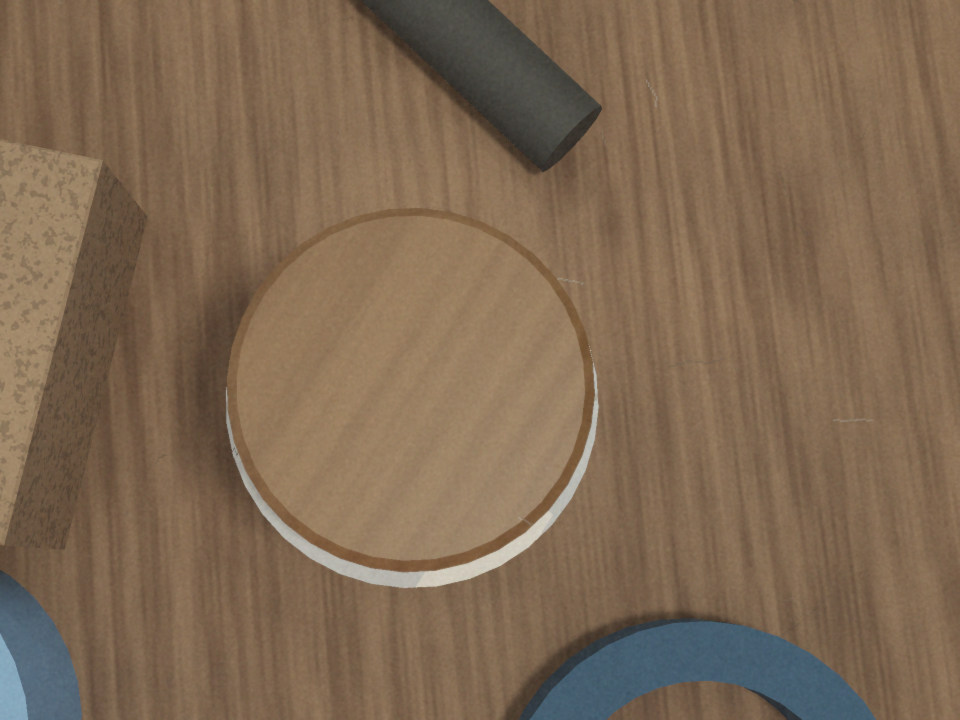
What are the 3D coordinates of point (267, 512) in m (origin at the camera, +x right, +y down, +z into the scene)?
(-0.040, 0.028, 0.250)

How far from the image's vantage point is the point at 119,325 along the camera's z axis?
1.242ft

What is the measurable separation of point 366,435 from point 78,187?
0.446ft

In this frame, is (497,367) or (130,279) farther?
(130,279)

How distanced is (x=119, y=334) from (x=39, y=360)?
0.190ft

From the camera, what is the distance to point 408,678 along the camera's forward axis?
1.209 feet

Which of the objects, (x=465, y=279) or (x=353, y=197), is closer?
(x=465, y=279)

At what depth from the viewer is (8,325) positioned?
1.063 ft

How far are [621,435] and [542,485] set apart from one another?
150 mm

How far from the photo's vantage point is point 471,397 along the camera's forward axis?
236 millimetres

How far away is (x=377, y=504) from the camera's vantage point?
23.2 centimetres

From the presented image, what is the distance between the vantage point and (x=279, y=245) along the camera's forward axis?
1.266ft

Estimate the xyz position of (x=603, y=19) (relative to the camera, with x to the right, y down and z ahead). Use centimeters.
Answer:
(3.7, -10.1, 40.0)

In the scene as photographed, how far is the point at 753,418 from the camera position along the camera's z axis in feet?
1.257

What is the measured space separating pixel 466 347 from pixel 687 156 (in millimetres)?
179

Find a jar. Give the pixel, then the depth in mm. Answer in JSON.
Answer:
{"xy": [411, 398], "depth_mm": 235}

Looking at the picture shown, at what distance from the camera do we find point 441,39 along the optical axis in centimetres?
37.3
